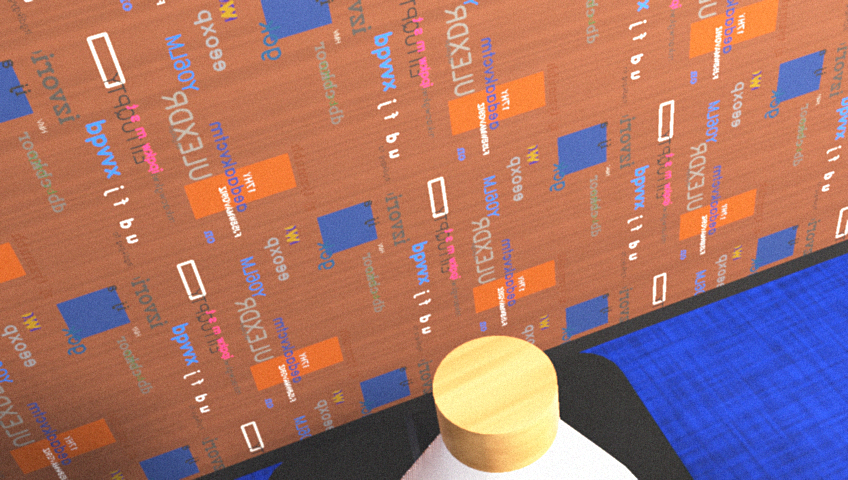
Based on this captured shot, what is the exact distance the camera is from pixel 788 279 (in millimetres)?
688

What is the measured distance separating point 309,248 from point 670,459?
279 mm

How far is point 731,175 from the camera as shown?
1.529ft

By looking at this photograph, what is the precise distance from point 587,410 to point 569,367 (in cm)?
3.3

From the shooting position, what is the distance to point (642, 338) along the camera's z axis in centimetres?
66.8

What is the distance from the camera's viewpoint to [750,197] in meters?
0.480

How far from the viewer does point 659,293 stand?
501 millimetres

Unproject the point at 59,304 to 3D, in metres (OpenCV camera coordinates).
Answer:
(-0.129, 0.023, 0.386)

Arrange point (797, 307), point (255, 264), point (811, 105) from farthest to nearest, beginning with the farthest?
point (797, 307) > point (811, 105) > point (255, 264)

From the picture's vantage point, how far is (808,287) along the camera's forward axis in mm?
681

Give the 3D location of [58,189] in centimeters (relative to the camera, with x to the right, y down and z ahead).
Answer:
(-11.9, -1.6, 35.6)

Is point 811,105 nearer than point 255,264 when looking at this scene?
No

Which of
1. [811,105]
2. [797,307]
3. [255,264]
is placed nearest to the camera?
[255,264]

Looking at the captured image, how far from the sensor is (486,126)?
0.402 m

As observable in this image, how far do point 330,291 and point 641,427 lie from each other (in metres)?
0.255

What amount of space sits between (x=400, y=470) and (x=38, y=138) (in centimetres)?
32.9

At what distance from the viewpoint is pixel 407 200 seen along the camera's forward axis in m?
0.411

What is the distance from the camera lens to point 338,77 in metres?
0.366

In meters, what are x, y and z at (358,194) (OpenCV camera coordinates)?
(-0.024, -0.017, 0.401)

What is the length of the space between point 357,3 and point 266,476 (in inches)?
14.05

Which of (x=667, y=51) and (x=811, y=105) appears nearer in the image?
(x=667, y=51)

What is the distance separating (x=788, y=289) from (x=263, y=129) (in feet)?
1.402
